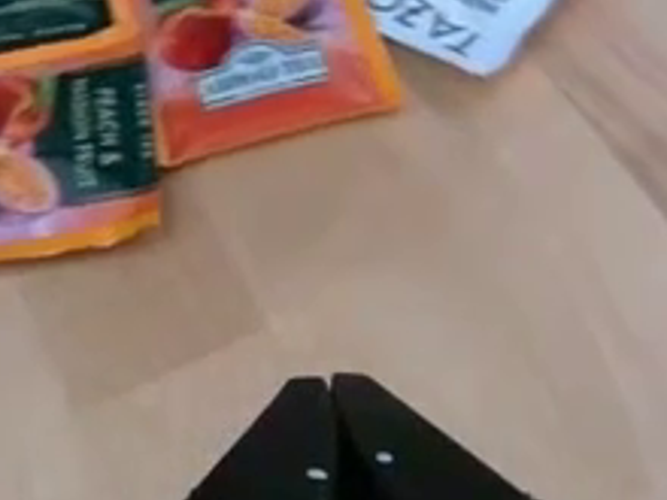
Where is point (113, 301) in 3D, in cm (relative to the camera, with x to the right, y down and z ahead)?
(-5.1, 1.2, 22.2)

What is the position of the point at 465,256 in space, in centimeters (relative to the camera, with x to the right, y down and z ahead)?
(2.9, 0.1, 22.7)

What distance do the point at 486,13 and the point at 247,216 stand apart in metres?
0.08

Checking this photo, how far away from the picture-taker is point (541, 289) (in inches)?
8.74

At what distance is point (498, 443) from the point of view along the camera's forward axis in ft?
0.67

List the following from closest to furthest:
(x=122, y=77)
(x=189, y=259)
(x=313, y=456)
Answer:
(x=313, y=456), (x=189, y=259), (x=122, y=77)

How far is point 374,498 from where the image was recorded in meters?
0.08

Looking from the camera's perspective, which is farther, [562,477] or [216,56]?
[216,56]

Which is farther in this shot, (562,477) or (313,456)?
(562,477)

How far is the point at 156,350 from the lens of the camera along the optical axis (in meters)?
0.22

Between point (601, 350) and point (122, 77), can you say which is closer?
point (601, 350)

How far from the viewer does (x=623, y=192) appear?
0.768 ft

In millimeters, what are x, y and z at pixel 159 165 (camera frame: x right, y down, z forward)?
(-43, -21, 238)

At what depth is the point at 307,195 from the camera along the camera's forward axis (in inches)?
9.26

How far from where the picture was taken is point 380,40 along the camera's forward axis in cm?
25.7

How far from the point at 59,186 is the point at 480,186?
101 millimetres

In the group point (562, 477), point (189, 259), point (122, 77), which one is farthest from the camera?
point (122, 77)

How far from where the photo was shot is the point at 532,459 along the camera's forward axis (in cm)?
20.3

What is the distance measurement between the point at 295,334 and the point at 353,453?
0.433 feet

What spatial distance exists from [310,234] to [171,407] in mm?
52

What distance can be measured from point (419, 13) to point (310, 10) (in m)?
0.03

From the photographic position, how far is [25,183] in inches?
9.24

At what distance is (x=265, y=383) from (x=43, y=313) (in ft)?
0.18
